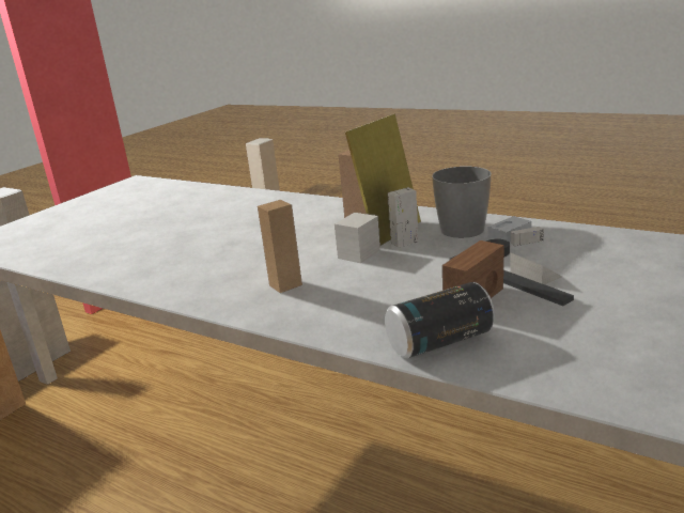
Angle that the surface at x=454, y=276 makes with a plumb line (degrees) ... 0
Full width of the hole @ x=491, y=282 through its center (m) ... 0.034
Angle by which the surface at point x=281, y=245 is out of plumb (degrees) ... 0
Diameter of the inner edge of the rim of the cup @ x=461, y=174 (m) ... 0.096
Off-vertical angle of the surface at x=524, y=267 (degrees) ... 0
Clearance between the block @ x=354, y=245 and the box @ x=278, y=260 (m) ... 0.097
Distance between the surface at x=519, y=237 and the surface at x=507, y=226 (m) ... 0.042
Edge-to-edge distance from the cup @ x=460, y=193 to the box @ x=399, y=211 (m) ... 0.041
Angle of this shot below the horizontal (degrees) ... 23
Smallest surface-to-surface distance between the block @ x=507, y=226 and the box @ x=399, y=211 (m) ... 0.118
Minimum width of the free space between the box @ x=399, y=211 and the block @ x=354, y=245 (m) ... 0.029
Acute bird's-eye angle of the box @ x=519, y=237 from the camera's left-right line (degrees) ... 13
